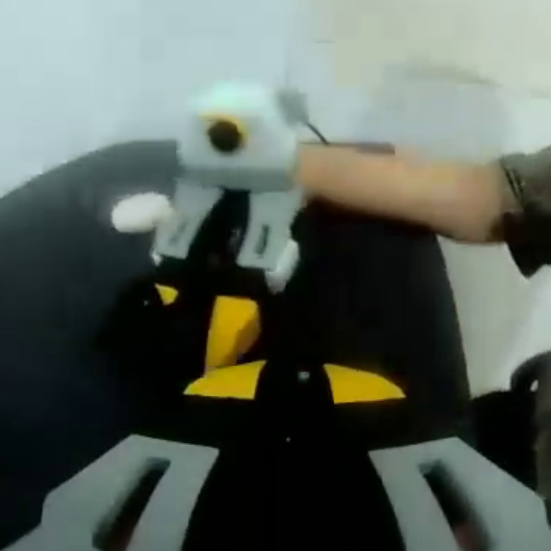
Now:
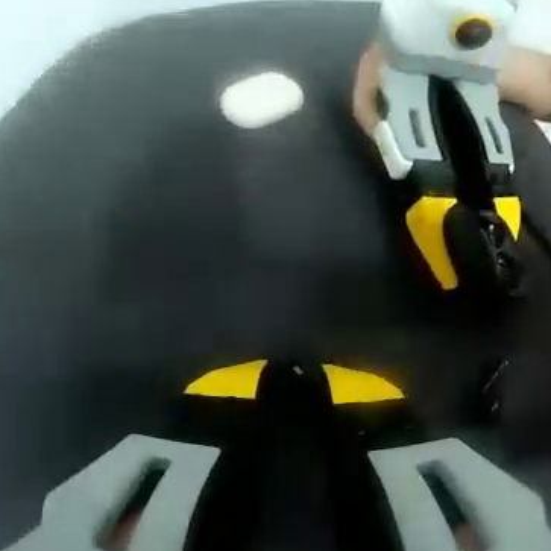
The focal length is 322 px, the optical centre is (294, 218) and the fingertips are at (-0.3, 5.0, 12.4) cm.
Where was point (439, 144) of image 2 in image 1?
[191, 245]
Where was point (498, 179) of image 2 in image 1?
[252, 283]
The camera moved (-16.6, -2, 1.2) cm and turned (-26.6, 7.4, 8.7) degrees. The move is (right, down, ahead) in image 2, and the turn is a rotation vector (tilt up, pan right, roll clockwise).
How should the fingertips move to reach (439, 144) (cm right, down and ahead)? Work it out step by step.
Same point in image 1: (191, 245)
Lens distortion: significant, but it mostly cancels in the depth
Without the rotation = (191, 245) rotated by (26.6, -7.4, -8.7) degrees = (128, 108)
Shift in x = 128 − 439 = -311 px
Pixels from centre = 128 − 294 = -166 px
Depth = (focal length × move right − pixels from centre × move ahead) / shift = (322 × (-16.6) − (-166) × 1.2) / (-311) = (-5345.2 − (-199.2)) / (-311) = -5146 / (-311) = 16.5 cm
Right of the camera ≈ 8.2 cm
Down from the camera ≈ -4.2 cm
From the fingertips = (right, down, depth) − fingertips = (8.2, -4.2, 16.5) − (-0.3, 5.0, 12.4) = (8.5, -9.2, 4.1) cm
Would closing now pinch that exact spot? no
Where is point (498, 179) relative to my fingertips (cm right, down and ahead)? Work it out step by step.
Same point in image 1: (252, 283)
Lens distortion: too large to triangulate
Depth by eye ≈ 15.6 cm
Right of the camera ≈ 11.6 cm
Down from the camera ≈ -2.2 cm
From the fingertips = (right, down, depth) − fingertips = (11.6, -2.2, 15.6) − (-0.3, 5.0, 12.4) = (11.9, -7.2, 3.2) cm
Would closing now pinch that exact spot? no
